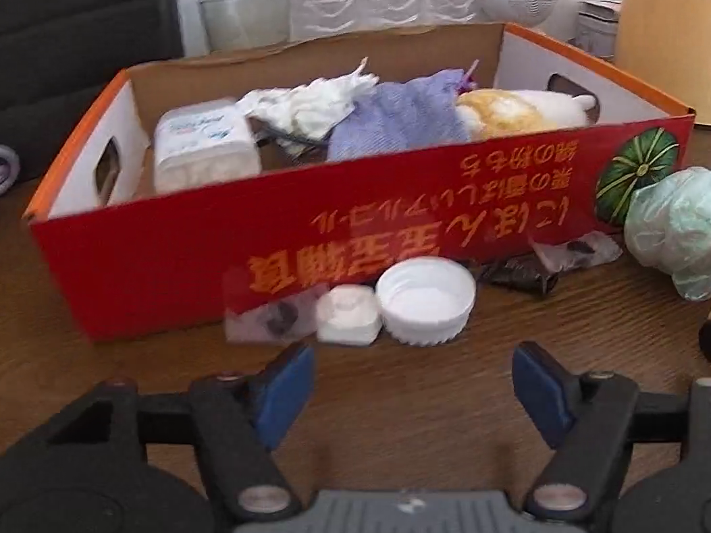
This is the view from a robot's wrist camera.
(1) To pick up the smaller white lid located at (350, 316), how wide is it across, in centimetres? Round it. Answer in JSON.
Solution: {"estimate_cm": 3}
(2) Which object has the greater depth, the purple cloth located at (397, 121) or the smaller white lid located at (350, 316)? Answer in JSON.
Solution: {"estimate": "purple cloth"}
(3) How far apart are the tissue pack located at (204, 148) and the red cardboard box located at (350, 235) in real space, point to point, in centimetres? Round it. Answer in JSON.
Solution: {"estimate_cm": 12}
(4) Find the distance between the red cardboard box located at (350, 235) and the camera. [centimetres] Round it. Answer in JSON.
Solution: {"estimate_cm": 21}
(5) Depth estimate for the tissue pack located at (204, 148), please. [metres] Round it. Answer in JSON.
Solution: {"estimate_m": 0.27}
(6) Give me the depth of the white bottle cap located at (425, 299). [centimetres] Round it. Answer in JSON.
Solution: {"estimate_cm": 21}
